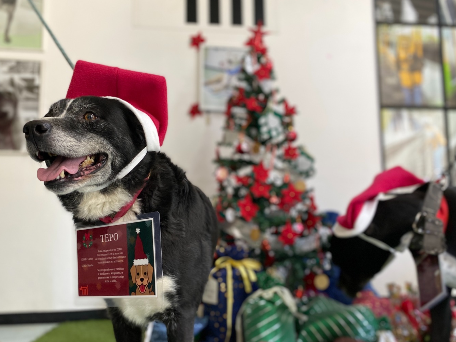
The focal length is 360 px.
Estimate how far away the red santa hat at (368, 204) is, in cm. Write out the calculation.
Edge pixels: (334, 233), (410, 172)
Real size ≈ 36.9 cm
Size in pixels = √((410 - 334)² + (233 - 172)²) = 97 px
Distance from the camera = focal length × real size / size in pixels = 360 × 36.9 / 97 = 136.9 cm
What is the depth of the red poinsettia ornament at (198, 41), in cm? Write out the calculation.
Edge pixels: (201, 33), (190, 46)
Real size ≈ 13.3 cm
Size in pixels = √((201 - 190)² + (46 - 33)²) = 17 px
Distance from the camera = focal length × real size / size in pixels = 360 × 13.3 / 17 = 281.6 cm
